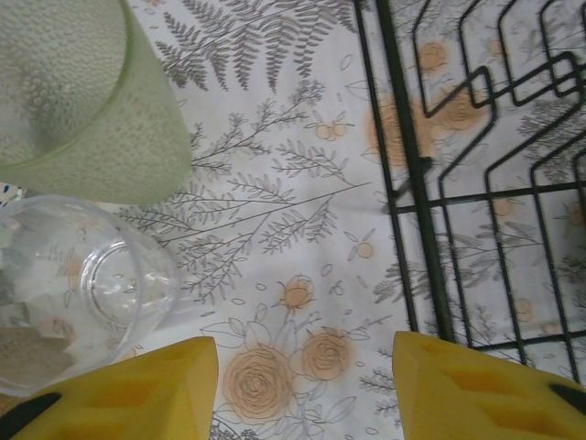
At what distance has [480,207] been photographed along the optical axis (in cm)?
21.9

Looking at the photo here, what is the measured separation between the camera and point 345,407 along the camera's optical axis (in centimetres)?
20.1

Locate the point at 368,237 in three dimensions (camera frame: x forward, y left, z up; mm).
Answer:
(215, -44, -10)

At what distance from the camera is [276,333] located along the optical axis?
206 millimetres

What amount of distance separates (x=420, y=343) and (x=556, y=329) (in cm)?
18.2

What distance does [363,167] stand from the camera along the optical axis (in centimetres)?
22.1

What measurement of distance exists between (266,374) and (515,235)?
0.171m

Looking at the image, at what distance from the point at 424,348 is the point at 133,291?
180mm

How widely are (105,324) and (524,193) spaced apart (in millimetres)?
264

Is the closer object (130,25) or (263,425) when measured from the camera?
(130,25)

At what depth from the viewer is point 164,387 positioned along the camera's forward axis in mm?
67

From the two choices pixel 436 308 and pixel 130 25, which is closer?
pixel 130 25

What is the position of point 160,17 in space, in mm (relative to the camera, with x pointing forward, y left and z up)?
(232, 89, 133)

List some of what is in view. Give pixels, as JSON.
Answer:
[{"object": "pale green glass", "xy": [82, 102]}, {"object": "clear round glass vessel", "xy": [87, 289]}]

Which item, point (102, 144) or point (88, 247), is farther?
point (88, 247)

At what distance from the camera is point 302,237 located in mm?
214

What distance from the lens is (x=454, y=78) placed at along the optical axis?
0.230 metres

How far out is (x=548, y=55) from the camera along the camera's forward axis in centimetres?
23.4
